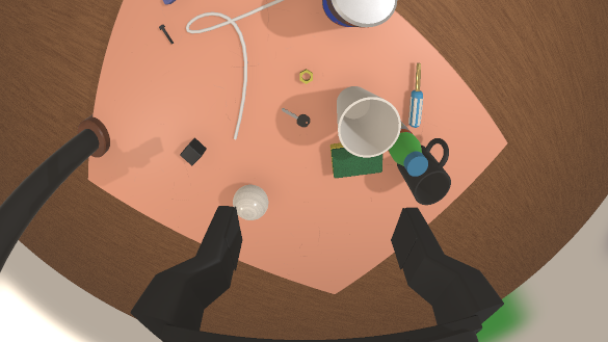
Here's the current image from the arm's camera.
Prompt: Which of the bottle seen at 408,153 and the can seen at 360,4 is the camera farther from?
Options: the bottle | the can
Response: the bottle

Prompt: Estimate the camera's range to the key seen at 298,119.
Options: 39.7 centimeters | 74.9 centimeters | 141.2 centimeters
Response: 39.7 centimeters

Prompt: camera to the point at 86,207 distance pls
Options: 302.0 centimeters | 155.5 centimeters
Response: 155.5 centimeters

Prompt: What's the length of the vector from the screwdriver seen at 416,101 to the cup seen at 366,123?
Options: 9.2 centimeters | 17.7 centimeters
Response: 9.2 centimeters

